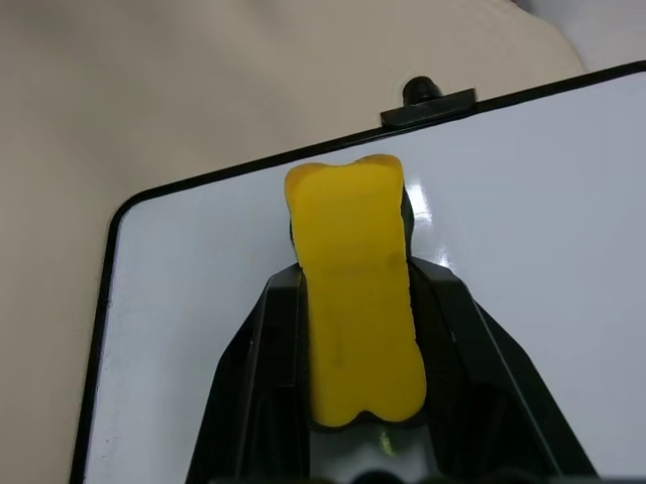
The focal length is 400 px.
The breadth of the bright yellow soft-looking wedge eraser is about 22 mm.
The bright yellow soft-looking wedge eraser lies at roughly 81 mm from the camera.
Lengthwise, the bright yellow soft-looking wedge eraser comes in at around 56 mm.
